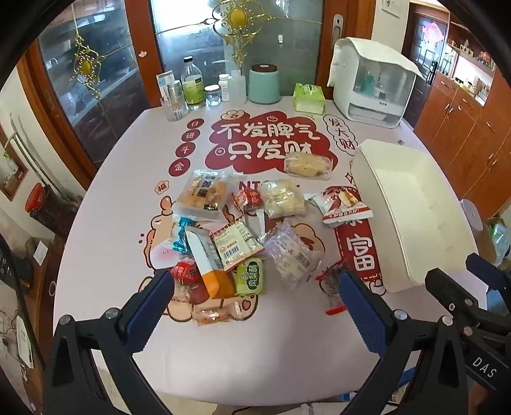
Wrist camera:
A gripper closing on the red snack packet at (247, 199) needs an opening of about 4.9 centimeters.
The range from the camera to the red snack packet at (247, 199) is 33.8 centimeters.
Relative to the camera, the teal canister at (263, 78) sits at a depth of 51.4 centimeters.
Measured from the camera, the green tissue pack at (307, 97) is 52.1 centimeters away.
